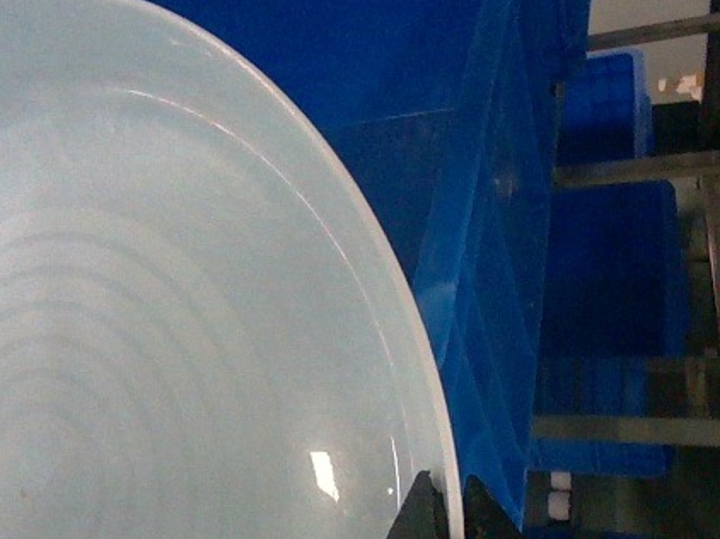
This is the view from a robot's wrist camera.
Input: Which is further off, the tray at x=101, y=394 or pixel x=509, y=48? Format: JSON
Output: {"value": "pixel x=509, y=48"}
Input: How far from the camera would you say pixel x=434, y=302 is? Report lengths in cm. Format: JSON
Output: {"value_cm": 22.8}
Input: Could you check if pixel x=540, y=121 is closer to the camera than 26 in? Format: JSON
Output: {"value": true}
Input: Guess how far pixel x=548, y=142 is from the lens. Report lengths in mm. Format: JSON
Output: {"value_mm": 508}
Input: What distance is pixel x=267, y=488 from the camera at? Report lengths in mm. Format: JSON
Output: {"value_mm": 113}
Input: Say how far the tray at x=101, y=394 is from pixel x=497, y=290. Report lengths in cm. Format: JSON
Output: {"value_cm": 21.1}
